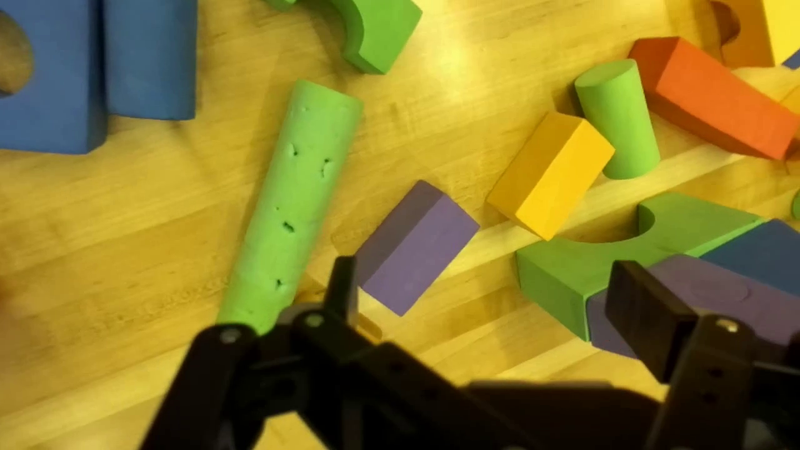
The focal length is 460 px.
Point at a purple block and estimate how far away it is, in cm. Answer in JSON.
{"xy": [426, 230], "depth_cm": 26.7}
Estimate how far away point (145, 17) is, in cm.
19.2
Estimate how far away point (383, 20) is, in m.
0.226
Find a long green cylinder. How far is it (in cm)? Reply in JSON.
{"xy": [323, 114], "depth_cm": 22.8}
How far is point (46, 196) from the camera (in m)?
0.234
